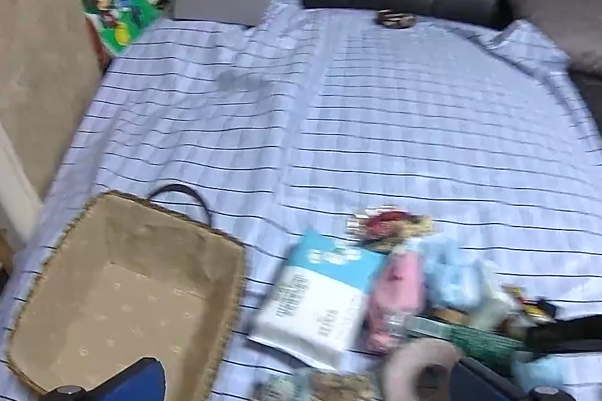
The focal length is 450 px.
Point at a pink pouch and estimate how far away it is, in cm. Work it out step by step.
Position in the image: (399, 293)
Endpoints: (379, 352), (415, 250)
Size in pixels = √((415 − 379)² + (352 − 250)²) = 108 px
True size ≈ 11.3 cm
Depth = focal length × true size / size in pixels = 450 × 11.3 / 108 = 47.1 cm
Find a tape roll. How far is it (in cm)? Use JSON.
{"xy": [415, 385], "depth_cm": 40.4}
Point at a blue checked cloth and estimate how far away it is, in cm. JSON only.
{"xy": [303, 120], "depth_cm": 67.8}
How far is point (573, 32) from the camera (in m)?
0.90
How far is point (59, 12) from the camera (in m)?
0.61
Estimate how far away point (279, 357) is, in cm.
46.6
